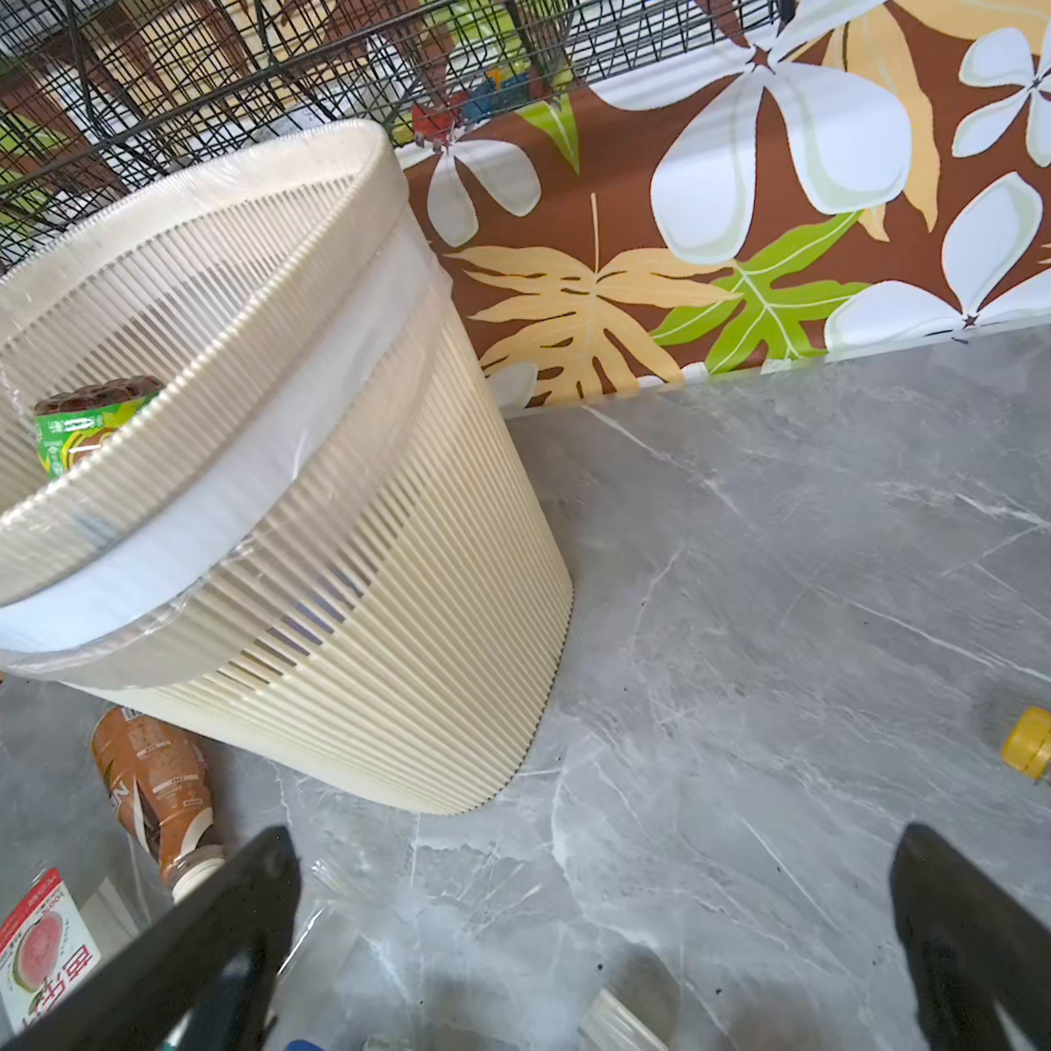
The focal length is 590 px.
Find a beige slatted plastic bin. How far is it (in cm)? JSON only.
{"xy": [288, 571], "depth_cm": 20.3}
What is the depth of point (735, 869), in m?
0.32
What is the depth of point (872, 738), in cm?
33.2
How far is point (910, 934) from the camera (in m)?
0.09
